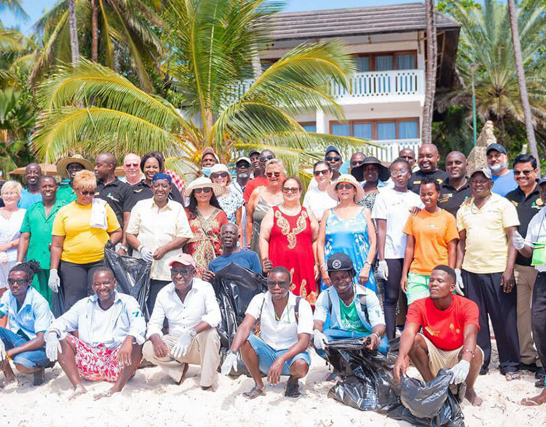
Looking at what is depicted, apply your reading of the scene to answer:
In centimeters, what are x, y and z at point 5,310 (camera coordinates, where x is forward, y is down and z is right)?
(587, 89, -247)

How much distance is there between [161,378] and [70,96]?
591cm

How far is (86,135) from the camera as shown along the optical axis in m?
10.1

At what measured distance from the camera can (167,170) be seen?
8816 mm

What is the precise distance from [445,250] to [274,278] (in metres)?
1.66

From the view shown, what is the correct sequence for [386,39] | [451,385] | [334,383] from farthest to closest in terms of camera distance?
1. [386,39]
2. [334,383]
3. [451,385]

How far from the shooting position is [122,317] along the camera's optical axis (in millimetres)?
5787

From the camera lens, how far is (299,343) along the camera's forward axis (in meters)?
5.40

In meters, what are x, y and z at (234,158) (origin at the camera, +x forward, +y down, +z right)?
(11.20, -0.97, -0.68)

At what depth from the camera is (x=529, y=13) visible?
2465 centimetres

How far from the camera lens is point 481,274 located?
5.96m

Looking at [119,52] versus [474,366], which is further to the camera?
[119,52]

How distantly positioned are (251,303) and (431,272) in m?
1.55

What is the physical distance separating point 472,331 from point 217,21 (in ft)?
23.5

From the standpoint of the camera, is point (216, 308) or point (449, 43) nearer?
point (216, 308)

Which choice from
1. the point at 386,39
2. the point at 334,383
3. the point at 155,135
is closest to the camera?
the point at 334,383

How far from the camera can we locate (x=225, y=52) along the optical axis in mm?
10697

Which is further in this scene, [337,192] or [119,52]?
[119,52]

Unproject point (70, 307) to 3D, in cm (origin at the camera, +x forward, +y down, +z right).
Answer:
(615, 90, -195)

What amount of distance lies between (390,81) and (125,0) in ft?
27.7

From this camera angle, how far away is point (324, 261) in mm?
6276

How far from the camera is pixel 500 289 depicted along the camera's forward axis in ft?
19.5

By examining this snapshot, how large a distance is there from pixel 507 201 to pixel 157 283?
3.39 meters
